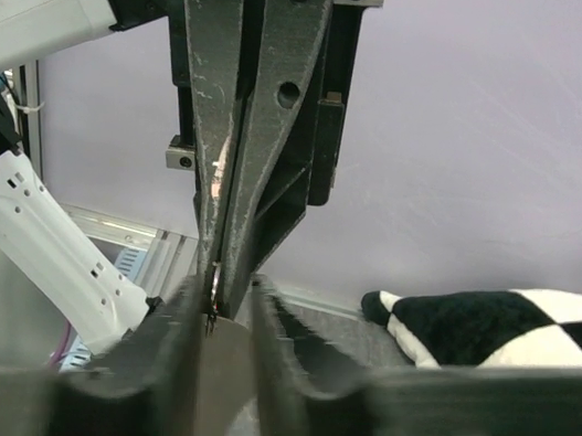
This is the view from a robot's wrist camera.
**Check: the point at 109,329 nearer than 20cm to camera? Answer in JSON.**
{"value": false}

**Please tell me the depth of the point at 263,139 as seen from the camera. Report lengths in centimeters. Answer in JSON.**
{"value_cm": 16.3}

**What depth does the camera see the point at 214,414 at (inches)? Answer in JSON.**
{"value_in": 21.7}

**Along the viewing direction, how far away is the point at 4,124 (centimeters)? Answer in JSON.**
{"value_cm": 36.0}

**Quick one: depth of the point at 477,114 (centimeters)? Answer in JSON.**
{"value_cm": 64.3}

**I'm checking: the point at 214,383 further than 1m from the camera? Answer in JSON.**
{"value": false}

